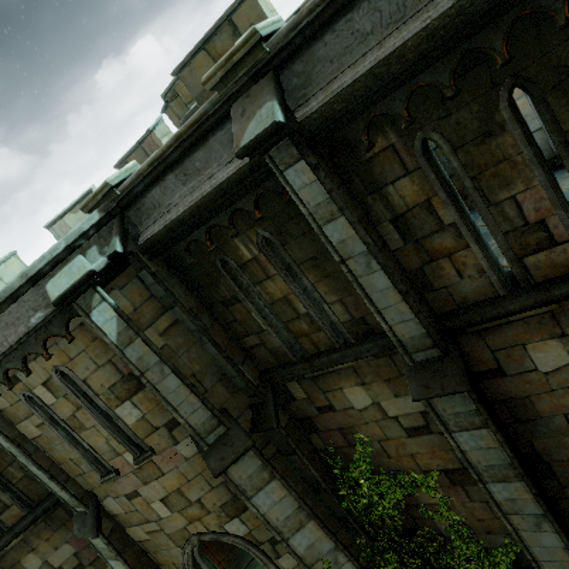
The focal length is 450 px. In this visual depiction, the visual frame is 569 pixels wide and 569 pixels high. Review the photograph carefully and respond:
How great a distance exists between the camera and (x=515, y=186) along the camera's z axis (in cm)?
595

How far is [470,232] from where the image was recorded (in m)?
6.40

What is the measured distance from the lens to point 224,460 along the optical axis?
27.6 feet

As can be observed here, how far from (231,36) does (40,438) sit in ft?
30.1

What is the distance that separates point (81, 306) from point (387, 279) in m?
5.06

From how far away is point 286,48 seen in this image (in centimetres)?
559

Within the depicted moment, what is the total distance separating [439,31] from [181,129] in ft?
11.0

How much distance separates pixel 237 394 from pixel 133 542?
4.64 m

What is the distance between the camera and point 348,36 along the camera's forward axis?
544 centimetres

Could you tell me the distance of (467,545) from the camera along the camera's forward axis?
373 inches

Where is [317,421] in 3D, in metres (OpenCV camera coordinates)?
(0.64, 2.82, 9.33)

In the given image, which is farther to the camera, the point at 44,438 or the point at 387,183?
the point at 44,438

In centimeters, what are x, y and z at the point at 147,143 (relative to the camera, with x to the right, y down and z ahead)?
(-453, -460, 1464)

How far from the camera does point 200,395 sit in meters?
8.42

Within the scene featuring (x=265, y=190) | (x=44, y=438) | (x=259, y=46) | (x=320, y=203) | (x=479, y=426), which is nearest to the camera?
(x=259, y=46)

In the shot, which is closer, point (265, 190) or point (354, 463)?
point (265, 190)

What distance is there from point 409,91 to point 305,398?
582 centimetres

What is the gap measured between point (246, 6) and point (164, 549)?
11536 mm

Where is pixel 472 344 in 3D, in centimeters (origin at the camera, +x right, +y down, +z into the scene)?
(276, 93, 727)

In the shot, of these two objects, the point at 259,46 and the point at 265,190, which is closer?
the point at 259,46

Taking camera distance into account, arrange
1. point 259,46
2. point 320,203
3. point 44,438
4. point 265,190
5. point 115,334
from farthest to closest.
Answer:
point 44,438 > point 115,334 > point 265,190 > point 320,203 > point 259,46

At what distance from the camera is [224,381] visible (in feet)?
29.4

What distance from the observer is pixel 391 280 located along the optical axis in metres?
6.62
